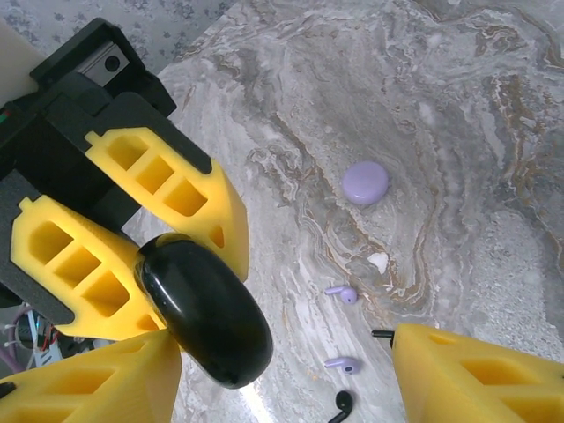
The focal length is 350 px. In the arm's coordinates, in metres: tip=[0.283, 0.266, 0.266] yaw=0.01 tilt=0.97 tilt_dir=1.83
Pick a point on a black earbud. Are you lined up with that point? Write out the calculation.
Black earbud: at (342, 404)
Where the gripper would land if lowered straight down: (287, 342)
Error right in the picture ~ -0.039 m, after correcting for the viewing angle (in raw pixels, the point is right of the landing spot)
Error up in the picture ~ -0.023 m
Picture right, in the arm's axes = (cos(yaw), sin(yaw)) = (cos(0.01), sin(0.01)) = (1.000, 0.010)
Picture up, in the arm's axes = (-sin(yaw), cos(yaw)) = (-0.010, 1.000)
Move = error right * picture right + error up * picture up = -0.039 * (1.000, 0.010) + (-0.023) * (-0.010, 1.000) = (-0.039, -0.023) m
Target = tip + move = (0.283, 0.266) + (-0.039, -0.023) = (0.244, 0.243) m
Length of the move = sqrt((-0.039)**2 + (-0.023)**2) = 0.045 m
Lined up (within 0.02 m)? 0.045 >= 0.02, so no
